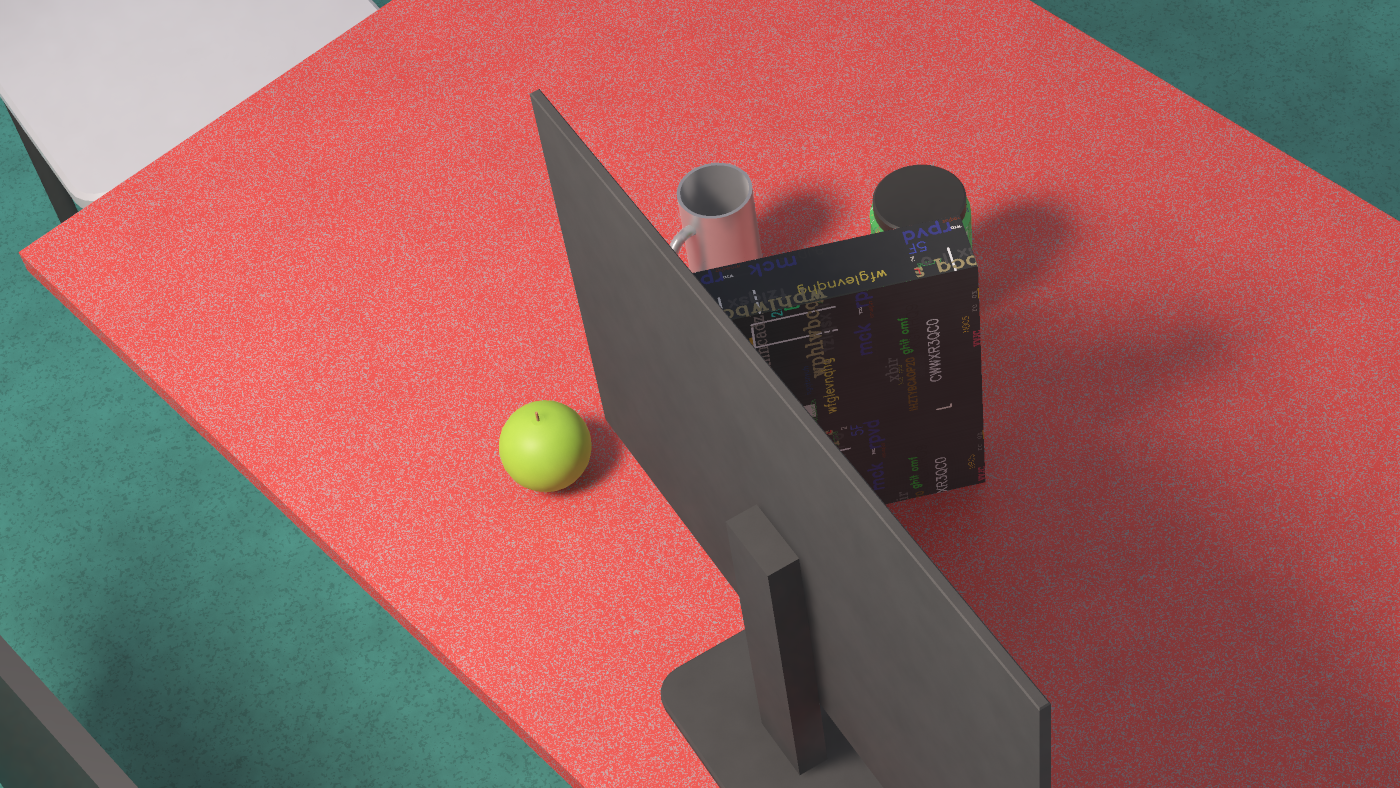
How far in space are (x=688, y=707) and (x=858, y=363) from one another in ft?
0.982

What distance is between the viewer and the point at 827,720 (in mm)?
1862

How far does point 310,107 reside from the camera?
93.13 inches

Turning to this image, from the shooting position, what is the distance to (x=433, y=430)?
2.096 meters

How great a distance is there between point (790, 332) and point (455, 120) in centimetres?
64.7

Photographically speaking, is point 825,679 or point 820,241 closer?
point 825,679

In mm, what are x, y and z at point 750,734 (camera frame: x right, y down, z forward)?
(39, 262, 1862)

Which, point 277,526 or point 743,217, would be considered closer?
point 743,217

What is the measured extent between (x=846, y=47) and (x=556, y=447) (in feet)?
1.879

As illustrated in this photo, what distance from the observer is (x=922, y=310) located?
181.2 cm

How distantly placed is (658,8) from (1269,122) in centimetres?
123.0

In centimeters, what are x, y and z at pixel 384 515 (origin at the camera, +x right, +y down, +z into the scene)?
(-26.7, 10.3, 204.5)

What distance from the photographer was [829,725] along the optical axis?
1.859m

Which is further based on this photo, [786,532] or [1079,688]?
[1079,688]

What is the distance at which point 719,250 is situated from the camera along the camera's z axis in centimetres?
209.7

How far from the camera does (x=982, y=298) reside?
6.953 feet

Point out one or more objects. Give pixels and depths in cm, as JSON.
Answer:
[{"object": "mug", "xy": [717, 217], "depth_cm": 206.5}]

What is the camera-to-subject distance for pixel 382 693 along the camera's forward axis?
290.0cm
